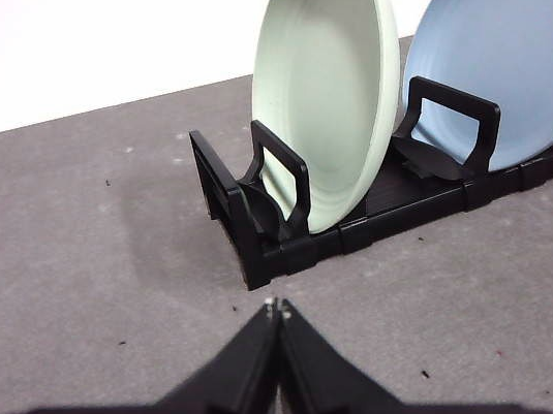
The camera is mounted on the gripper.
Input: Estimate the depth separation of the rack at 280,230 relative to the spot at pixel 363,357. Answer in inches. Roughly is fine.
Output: 3 in
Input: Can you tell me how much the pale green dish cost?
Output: I can't tell its price from this photo.
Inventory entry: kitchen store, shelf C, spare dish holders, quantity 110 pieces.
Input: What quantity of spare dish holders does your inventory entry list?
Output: 110 pieces
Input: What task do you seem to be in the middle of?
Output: Loading or unloading a dish rack
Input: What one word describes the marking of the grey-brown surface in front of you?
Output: Speckled
